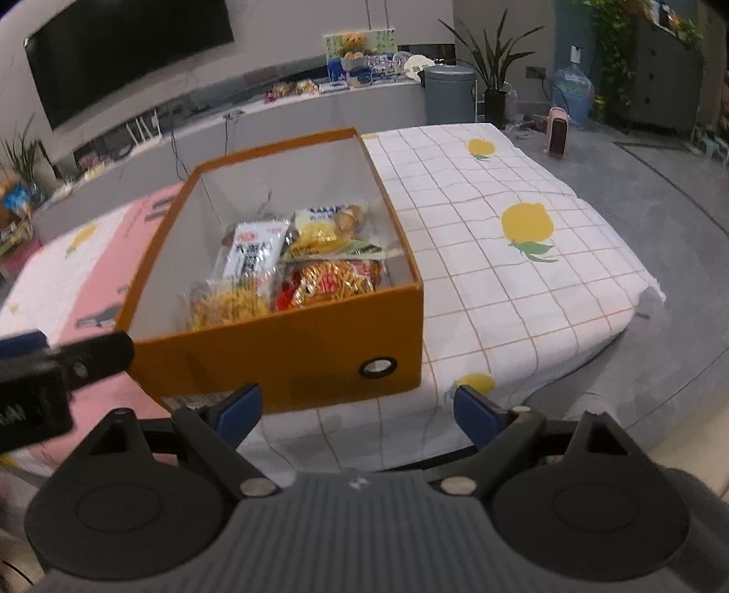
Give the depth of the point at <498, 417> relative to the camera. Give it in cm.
The point at <498, 417> has a depth from the camera of 10.0 centimetres.
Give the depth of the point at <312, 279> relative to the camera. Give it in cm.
The point at <312, 279> has a depth from the camera of 30.3 centimetres.
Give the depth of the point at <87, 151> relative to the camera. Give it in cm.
The point at <87, 151> has a depth from the camera of 143.3 centimetres.
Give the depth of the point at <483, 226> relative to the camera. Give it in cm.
The point at <483, 226> has a depth from the camera of 40.1 centimetres.
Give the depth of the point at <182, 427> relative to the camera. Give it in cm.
The point at <182, 427> has a depth from the camera of 7.5 centimetres.
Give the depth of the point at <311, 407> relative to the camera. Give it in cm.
The point at <311, 407> has a depth from the camera of 26.7 centimetres.
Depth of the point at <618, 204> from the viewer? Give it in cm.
The z-distance from the camera to the point at <618, 204> is 109.8 centimetres.
